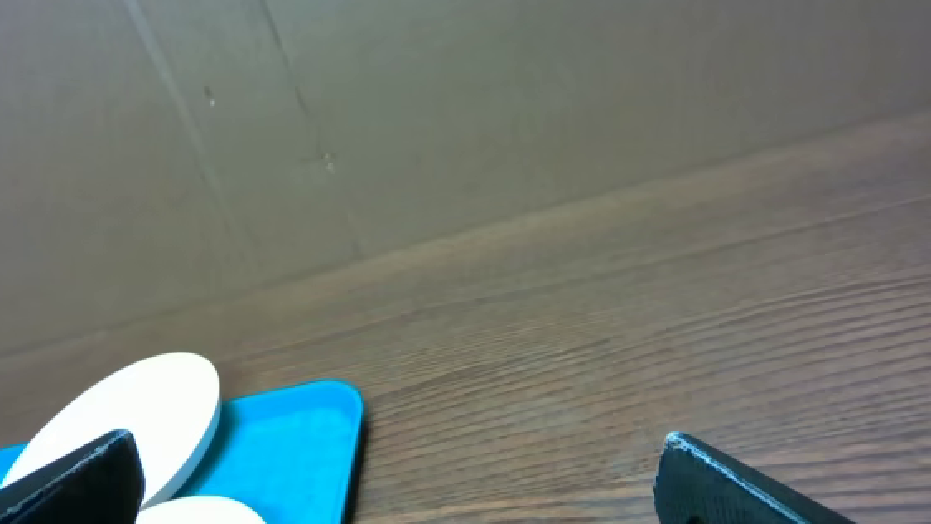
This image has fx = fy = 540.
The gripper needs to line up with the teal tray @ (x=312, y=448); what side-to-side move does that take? 61 mm to the left
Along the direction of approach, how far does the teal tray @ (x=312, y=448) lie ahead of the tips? 219 mm
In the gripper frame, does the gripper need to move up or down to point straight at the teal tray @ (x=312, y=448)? down
